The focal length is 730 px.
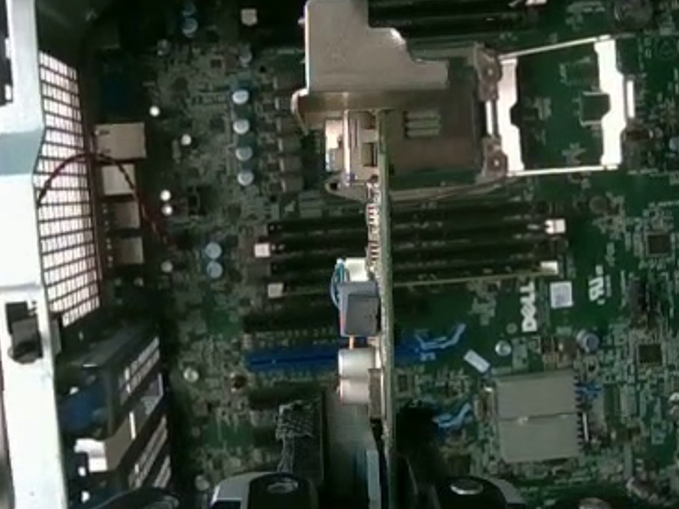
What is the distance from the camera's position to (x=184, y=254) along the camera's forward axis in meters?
0.376

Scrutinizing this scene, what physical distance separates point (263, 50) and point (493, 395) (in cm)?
21.6

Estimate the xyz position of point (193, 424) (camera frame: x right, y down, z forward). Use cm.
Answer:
(-7.7, 9.0, 38.7)

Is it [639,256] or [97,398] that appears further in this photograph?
[639,256]

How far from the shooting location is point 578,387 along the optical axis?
0.392 meters

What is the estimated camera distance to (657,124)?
38.4 cm

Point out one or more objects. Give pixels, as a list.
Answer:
- silvery bracket (372, 67)

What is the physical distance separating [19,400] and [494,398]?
0.246m

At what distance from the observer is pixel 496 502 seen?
11.1cm

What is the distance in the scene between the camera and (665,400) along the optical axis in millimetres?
397

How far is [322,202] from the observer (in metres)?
0.378

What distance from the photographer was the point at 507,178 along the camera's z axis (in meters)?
0.378

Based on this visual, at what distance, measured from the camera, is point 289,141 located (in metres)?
0.369

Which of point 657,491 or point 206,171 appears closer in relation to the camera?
point 206,171

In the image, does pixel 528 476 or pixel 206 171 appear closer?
pixel 206 171

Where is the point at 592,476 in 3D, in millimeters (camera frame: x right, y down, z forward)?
(136, 119, 399)

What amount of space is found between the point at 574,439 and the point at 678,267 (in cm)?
10.6

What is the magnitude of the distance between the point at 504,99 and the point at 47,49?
0.715 feet
